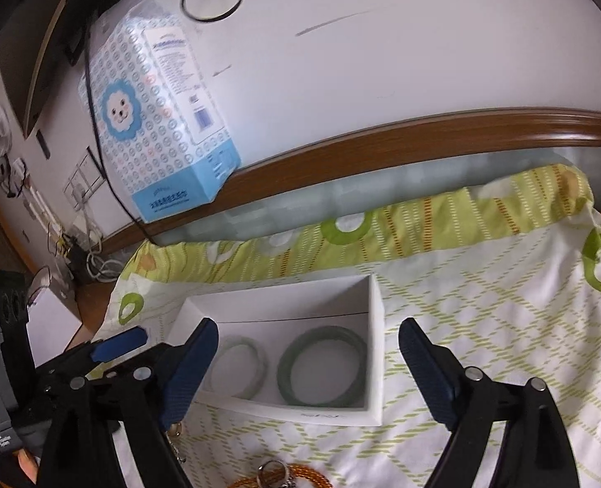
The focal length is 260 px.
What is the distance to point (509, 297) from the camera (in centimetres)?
14.3

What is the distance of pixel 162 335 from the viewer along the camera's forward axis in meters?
0.281

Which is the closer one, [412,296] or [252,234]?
[412,296]

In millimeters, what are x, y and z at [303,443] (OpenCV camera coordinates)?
(1, 133, 132)

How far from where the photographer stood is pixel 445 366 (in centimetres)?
6.8

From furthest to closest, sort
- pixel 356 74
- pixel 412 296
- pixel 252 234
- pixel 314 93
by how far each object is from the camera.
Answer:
pixel 252 234
pixel 314 93
pixel 356 74
pixel 412 296

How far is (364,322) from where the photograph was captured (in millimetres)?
189

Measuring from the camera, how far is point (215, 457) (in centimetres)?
13.7

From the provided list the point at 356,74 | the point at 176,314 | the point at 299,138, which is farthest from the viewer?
the point at 176,314

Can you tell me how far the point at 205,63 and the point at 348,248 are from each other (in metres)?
0.281

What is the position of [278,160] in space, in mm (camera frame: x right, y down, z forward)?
(-24, -92, 271)

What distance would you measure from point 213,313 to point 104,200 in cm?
44.1

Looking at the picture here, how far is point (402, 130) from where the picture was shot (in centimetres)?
21.7

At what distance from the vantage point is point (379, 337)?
5.99 inches

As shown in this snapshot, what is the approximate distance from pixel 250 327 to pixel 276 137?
0.215 metres

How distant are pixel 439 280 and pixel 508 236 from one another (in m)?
0.089

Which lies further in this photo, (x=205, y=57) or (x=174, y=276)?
(x=174, y=276)

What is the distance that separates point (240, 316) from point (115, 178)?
1.324 ft

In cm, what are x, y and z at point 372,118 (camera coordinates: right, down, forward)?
(7.6, -13.7, 24.4)

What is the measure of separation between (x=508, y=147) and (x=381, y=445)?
0.283 metres

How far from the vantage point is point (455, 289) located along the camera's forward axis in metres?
0.176

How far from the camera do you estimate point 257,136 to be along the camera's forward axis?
0.290 metres

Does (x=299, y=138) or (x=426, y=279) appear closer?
(x=426, y=279)
